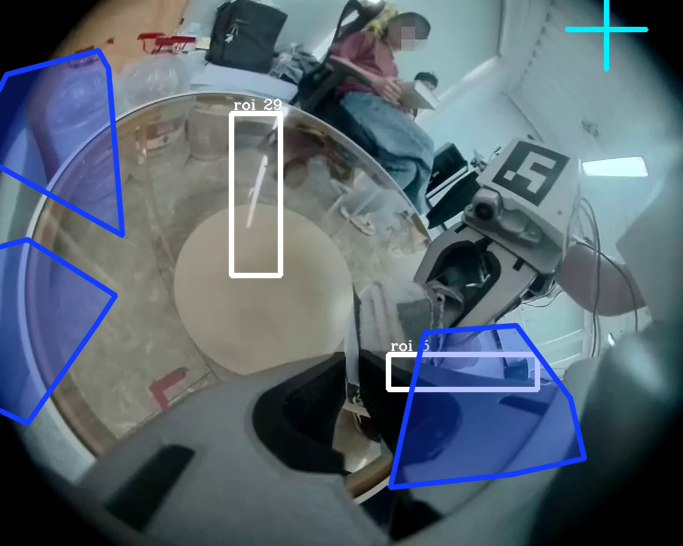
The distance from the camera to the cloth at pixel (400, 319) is 9.5 centimeters.
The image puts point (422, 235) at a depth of 42.7 centimeters.
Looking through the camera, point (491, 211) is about 11.0 centimeters away.
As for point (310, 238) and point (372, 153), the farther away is point (372, 153).
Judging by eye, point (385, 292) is 10.6 centimeters from the camera.
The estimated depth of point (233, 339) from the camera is 27.2 centimeters.
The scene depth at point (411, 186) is 84.6 centimeters.
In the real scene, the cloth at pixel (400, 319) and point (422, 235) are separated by 40.1 centimeters, point to point.
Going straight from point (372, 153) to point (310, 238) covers 63.4 centimeters.
